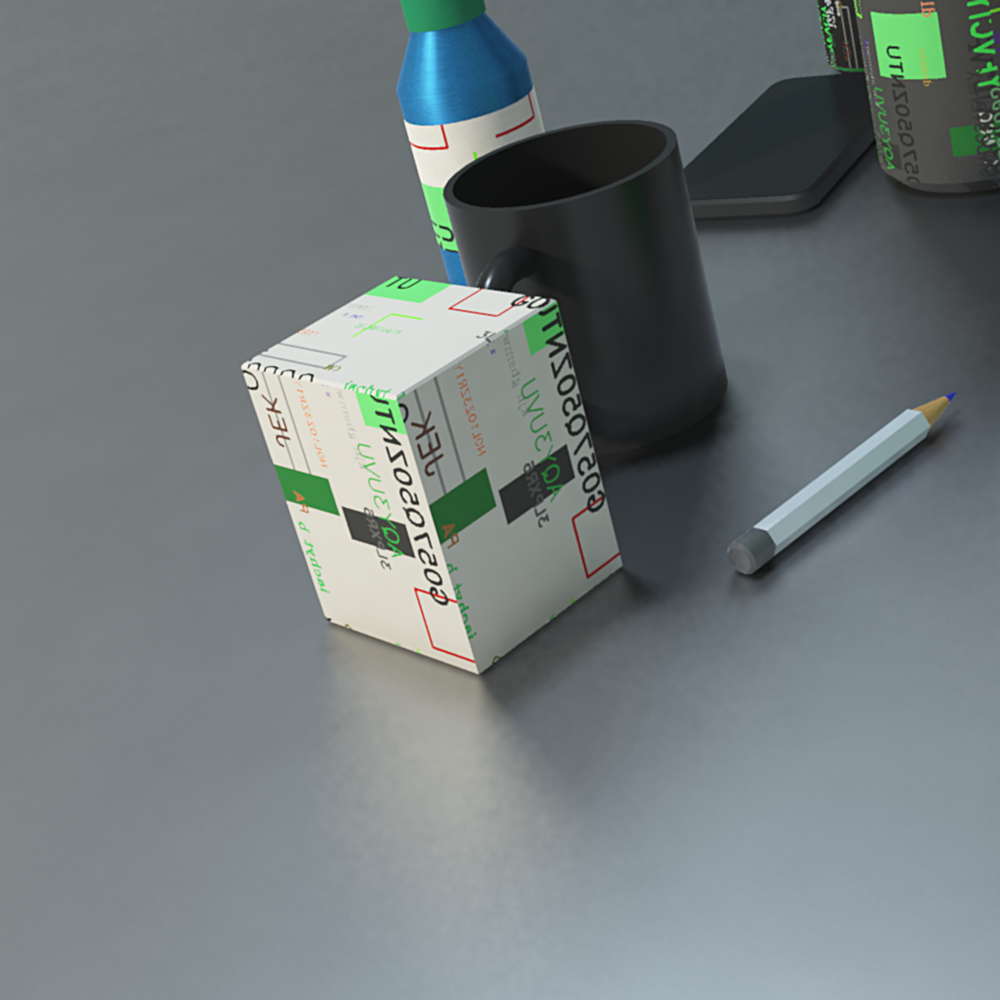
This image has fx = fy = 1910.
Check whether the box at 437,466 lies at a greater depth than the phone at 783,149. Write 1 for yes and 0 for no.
0
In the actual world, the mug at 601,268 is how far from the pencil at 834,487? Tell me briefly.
Roughly 0.097 m.
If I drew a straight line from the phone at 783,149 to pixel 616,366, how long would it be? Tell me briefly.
Straight line: 0.234 m.
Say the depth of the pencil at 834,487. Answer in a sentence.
Its depth is about 0.518 m.
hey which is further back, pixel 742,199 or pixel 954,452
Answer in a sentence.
Pixel 742,199, it's more distant.
